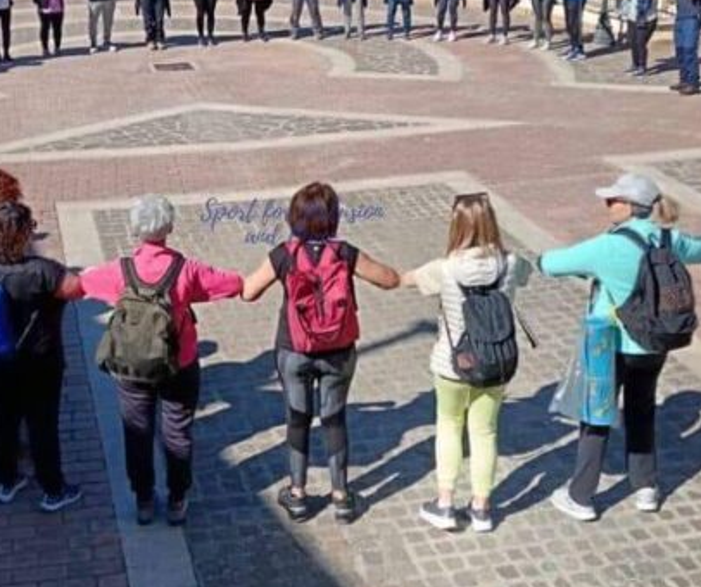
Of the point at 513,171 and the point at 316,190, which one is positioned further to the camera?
the point at 513,171

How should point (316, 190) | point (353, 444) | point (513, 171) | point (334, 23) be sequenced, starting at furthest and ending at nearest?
point (334, 23)
point (513, 171)
point (353, 444)
point (316, 190)

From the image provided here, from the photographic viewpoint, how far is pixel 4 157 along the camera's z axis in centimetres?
1153

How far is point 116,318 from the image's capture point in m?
4.64

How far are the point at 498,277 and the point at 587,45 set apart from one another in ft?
45.4

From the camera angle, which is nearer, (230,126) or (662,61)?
(230,126)

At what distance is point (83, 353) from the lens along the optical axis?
703 centimetres

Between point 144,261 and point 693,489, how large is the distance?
3003 millimetres

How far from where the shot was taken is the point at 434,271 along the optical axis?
479 centimetres

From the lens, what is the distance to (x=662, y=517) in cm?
543

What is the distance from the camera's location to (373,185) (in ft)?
35.0

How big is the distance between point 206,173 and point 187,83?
460 centimetres

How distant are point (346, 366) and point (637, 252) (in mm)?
1379

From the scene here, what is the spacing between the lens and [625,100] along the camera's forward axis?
14.1 m

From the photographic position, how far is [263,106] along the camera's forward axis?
13882 millimetres

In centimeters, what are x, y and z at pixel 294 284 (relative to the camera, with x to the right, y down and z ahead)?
(-24, -4, 468)

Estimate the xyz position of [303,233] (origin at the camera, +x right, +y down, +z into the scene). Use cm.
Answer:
(-20, -26, 468)

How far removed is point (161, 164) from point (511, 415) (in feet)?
20.0

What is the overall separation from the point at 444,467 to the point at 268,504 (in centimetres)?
92

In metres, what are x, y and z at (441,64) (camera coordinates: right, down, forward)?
(1.36, -3.45, 16.35)

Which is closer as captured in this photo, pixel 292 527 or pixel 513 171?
pixel 292 527

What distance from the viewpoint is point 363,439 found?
6.09 metres

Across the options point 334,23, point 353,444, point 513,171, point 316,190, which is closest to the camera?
point 316,190
